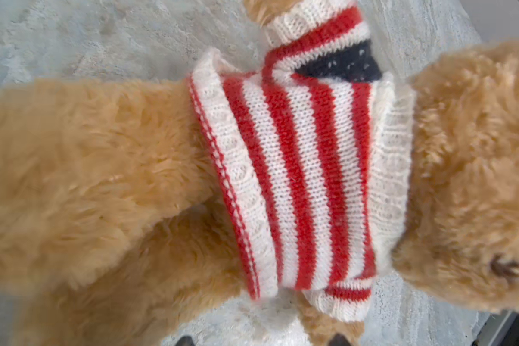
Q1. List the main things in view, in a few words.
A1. Plush toy, knitted sweater, mottled grey surface

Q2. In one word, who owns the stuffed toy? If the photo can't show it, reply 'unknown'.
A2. Unknown

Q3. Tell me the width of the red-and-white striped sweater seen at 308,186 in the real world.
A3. around 8.4 centimeters

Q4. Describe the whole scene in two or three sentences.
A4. A fluffy light-brown stuffed animal lies sideways across the view on a mottled grey surface. It wears a knitted sweater with red and white stripes, white ribbed edges and a dark navy patch with white specks near one sleeve. Part of its face is cut off at the right edge.

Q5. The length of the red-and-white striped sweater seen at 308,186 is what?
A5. around 14.5 centimeters

